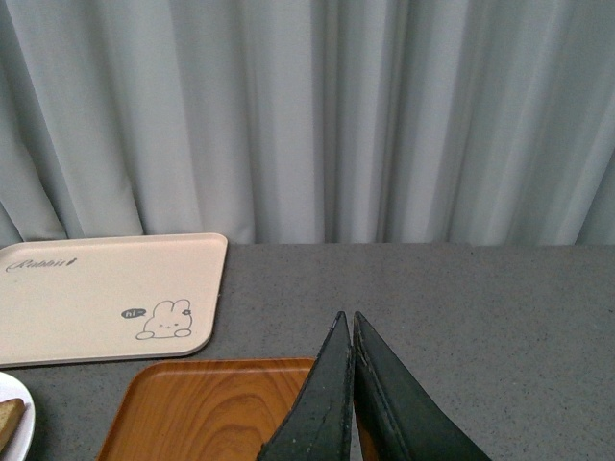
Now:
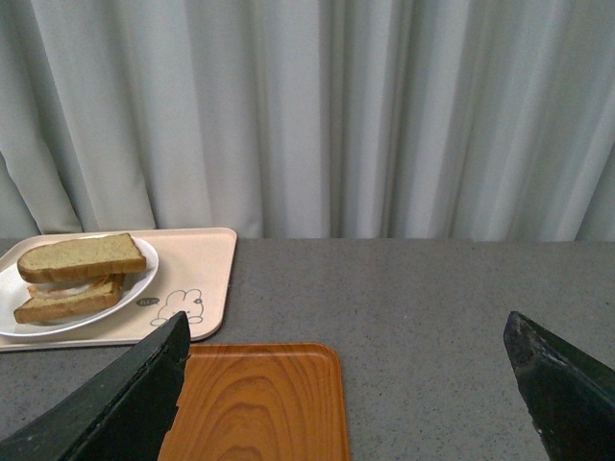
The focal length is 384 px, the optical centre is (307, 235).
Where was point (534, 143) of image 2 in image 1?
[534, 145]
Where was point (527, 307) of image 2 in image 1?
[528, 316]
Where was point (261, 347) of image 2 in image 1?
[252, 362]
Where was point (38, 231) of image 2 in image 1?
[20, 238]
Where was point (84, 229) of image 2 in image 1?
[68, 235]
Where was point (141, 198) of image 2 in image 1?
[128, 203]
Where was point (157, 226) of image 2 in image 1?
[144, 231]
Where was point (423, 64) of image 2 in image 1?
[419, 63]
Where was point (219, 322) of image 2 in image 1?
[208, 335]
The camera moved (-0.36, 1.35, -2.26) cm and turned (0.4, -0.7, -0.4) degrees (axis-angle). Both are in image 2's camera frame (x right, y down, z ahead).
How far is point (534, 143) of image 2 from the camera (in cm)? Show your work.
Match in image 1: (534, 145)
Lens distortion: small
With the camera's turn undone = (534, 145) rotated by (-0.4, 0.7, 0.4) degrees = (541, 149)
Shift in x = 541 − 534 = 7 px, too small to triangulate
Estimated depth ≈ 61.0 cm
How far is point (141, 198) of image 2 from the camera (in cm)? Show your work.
Match in image 1: (128, 203)
Lens distortion: small
With the camera's turn undone = (128, 203) rotated by (-0.4, 0.7, 0.4) degrees = (134, 205)
Shift in x = 134 − 141 = -7 px, too small to triangulate
Estimated depth ≈ 65.8 cm
